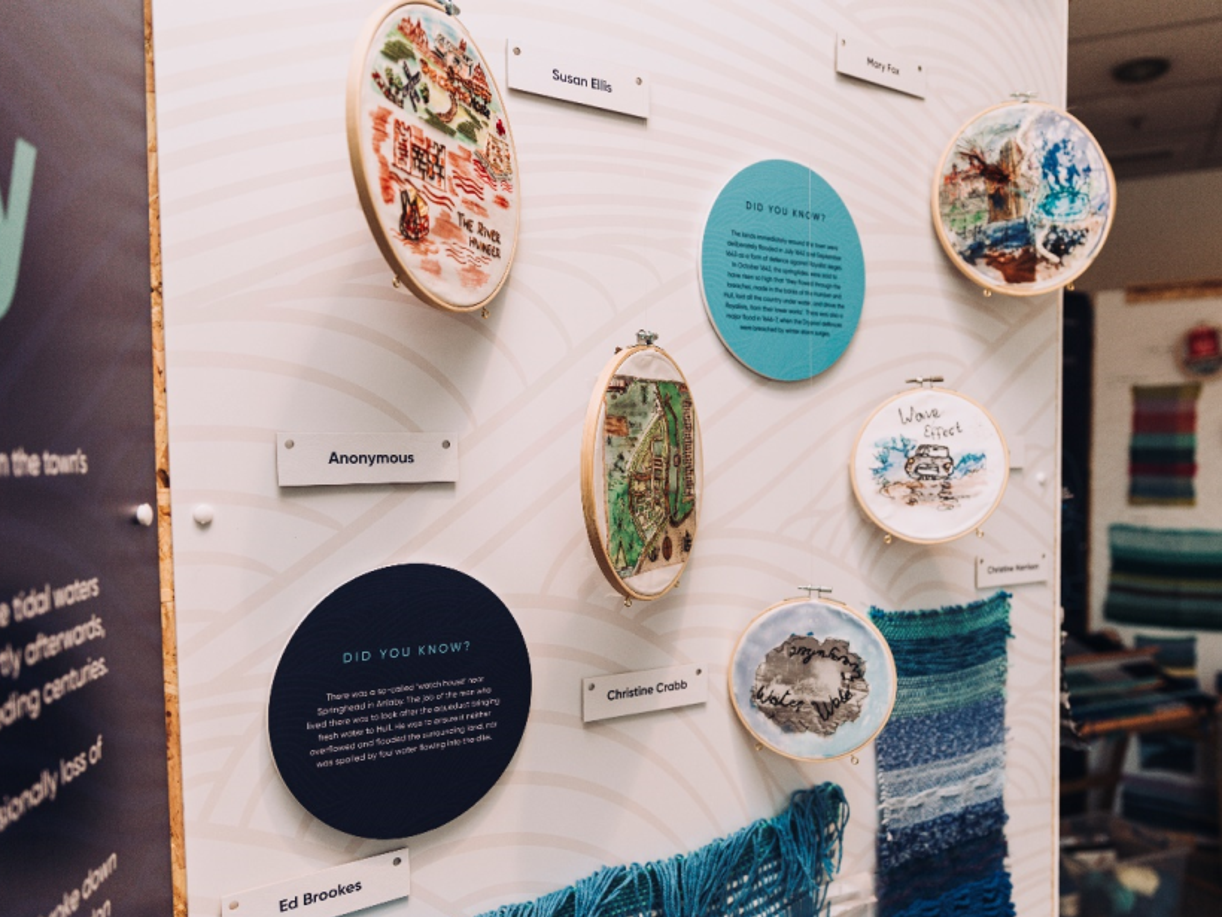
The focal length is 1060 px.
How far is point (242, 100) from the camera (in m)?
0.691
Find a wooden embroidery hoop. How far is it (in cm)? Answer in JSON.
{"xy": [590, 465], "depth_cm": 71.7}
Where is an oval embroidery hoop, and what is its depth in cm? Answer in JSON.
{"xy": [646, 465], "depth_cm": 76.9}
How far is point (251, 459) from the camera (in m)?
0.704
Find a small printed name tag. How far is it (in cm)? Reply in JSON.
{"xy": [313, 896], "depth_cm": 72.6}
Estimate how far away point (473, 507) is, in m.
0.780
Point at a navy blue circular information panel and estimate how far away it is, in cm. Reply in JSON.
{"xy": [400, 700], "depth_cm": 74.6}
